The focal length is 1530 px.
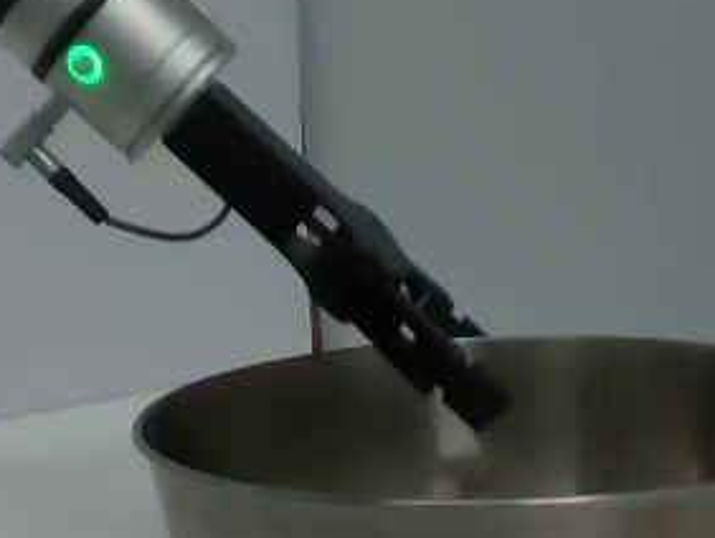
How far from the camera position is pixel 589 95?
82.5cm

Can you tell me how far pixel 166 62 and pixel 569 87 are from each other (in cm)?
37.3

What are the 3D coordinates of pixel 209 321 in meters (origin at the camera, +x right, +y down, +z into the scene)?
(-0.097, 0.034, 0.996)

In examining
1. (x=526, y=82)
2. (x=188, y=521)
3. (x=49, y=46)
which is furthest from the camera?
(x=526, y=82)

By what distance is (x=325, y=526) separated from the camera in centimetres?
38.5

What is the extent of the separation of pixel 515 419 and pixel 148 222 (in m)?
0.459

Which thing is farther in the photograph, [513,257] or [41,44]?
[513,257]

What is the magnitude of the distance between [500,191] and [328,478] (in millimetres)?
377

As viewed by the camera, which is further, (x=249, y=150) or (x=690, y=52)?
(x=690, y=52)

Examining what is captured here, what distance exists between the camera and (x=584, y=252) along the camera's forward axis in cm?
84.7

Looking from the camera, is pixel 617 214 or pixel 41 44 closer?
pixel 41 44

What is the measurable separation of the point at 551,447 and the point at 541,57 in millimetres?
351

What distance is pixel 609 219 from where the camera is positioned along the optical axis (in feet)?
2.718

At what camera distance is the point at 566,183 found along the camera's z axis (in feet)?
2.785

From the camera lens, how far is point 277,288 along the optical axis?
1.026 meters

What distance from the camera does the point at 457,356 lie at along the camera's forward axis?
0.521 metres

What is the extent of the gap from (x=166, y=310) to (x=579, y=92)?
30.8 cm

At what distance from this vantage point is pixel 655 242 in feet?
2.638

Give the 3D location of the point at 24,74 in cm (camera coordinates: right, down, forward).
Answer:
(-19.8, -11.5, 90.3)

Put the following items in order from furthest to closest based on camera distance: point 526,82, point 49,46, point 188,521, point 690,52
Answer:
1. point 526,82
2. point 690,52
3. point 49,46
4. point 188,521

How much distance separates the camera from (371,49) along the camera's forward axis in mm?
969

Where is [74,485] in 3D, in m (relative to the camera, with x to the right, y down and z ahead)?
(-0.140, 0.108, 0.760)

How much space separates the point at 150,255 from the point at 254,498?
586 millimetres
